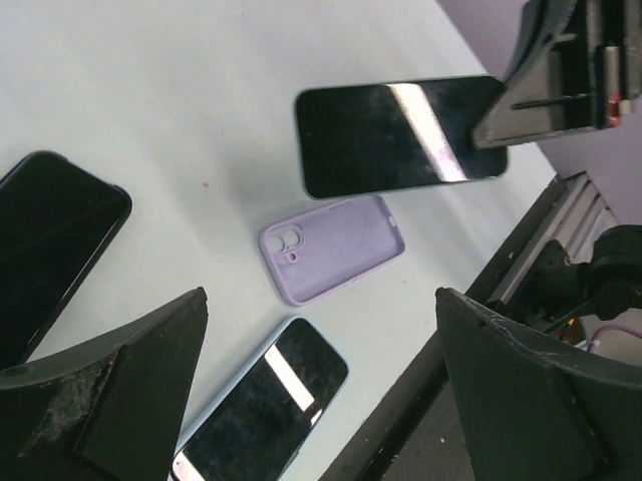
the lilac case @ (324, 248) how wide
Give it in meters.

approximately 0.074 meters

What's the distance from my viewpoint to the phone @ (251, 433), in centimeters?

approximately 28.0 centimeters

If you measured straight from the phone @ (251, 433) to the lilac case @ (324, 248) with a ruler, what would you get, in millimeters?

approximately 167 millimeters

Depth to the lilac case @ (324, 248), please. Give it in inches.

approximately 14.5 inches

